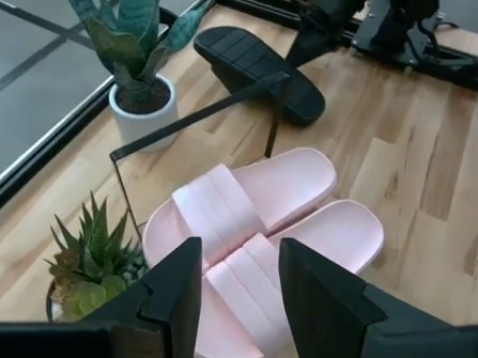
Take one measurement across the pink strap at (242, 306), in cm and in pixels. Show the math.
Real span ~ 9.3 cm
Opposite edges: (212, 268), (276, 348)
Span in the image = sqrt((276 - 212)**2 + (348 - 268)**2) = 102 px
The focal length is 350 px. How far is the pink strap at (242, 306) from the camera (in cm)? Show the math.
Distance from the camera = focal length * real span / span in the image = 350 * 9.3 / 102 = 31.9 cm
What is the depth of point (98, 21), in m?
0.364
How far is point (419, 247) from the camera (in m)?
0.461
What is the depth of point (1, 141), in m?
1.712
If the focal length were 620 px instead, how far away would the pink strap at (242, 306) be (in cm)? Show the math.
Distance from the camera = focal length * real span / span in the image = 620 * 9.3 / 102 = 56.5 cm
